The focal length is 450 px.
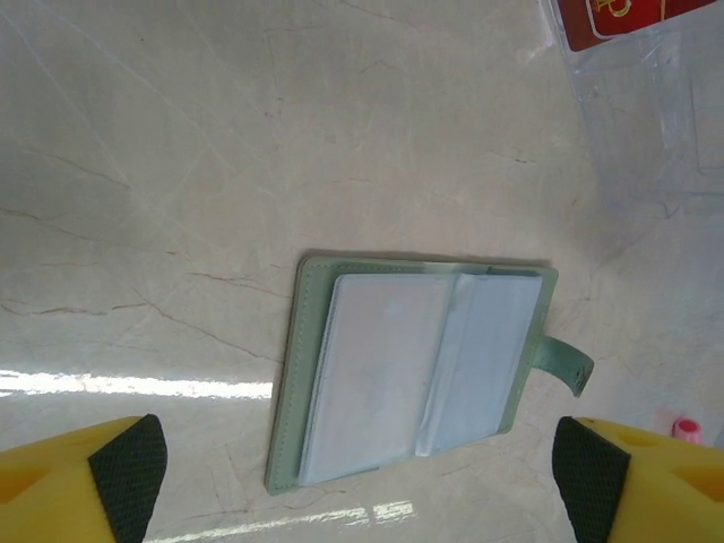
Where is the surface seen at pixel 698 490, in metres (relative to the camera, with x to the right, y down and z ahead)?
(0.051, 0.032, 0.065)

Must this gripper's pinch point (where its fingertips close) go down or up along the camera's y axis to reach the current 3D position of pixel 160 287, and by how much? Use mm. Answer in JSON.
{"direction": "up", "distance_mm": 30}

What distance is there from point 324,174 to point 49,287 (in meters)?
0.091

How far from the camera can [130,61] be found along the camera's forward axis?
0.117 m

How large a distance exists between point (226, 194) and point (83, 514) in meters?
0.097

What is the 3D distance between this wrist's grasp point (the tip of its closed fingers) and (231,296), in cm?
7.9

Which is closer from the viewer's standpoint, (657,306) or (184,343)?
(184,343)

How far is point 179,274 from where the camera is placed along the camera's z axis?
0.141 m

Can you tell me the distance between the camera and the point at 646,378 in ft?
1.267

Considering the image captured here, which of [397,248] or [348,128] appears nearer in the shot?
[348,128]

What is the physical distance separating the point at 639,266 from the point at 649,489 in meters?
0.297

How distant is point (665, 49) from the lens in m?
0.243

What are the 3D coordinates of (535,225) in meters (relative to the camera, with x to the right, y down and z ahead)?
(0.095, -0.025, 0.232)

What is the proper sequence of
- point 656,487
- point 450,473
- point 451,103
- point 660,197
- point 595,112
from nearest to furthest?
point 656,487 → point 451,103 → point 595,112 → point 450,473 → point 660,197

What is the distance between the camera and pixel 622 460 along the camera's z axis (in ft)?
0.230

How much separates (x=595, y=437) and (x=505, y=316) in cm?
15.4

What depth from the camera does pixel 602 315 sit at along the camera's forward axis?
30.4 cm

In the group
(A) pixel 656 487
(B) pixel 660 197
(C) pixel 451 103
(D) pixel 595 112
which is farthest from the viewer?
(B) pixel 660 197

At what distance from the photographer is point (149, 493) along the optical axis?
87mm

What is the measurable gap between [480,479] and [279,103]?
25.5 centimetres

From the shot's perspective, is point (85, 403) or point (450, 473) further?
point (450, 473)

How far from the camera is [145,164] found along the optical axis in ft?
0.412

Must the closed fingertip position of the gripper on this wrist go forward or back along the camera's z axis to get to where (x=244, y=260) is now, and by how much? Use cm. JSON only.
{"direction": "forward", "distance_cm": 5.8}

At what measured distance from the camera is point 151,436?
0.284 ft

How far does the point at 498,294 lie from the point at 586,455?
5.68 inches

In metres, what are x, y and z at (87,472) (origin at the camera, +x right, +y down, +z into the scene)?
(-0.041, 0.031, 0.068)

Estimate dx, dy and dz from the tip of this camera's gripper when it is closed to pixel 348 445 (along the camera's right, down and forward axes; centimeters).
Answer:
(-0.4, 4.0, 10.0)
